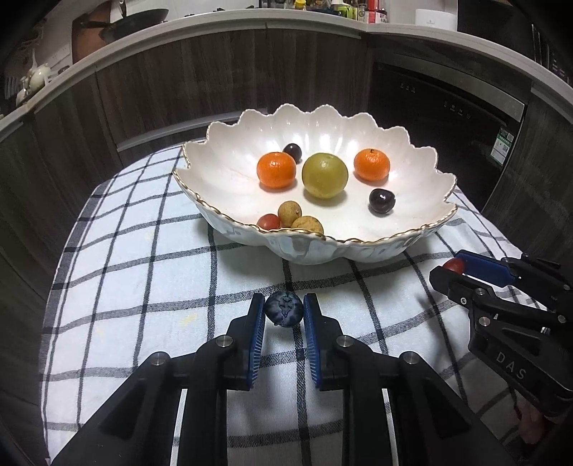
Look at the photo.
Would someone be mistaken to describe the green fruit near column 325, row 174 as smaller than the blueberry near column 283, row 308?
1) yes
2) no
1) yes
Suppose a drawer is sized exactly for the green fruit near column 325, row 174. Could the blueberry go in it?
1) no
2) yes
2) yes
After mirroring the image left-to-right, which would appear higher, the blueberry or the green fruit near column 325, row 174?
1) the green fruit
2) the blueberry
1) the green fruit
If the gripper traveled in a straight line from the camera to each object, which trip would be shorter, the blueberry or the green fruit near column 325, row 174?
1) the blueberry
2) the green fruit
1) the blueberry
Suppose a depth sensor's output is colored so far things are bright and near things are dark. Which of the green fruit near column 325, row 174 or the blueberry shows up brighter?
1) the blueberry
2) the green fruit
2) the green fruit
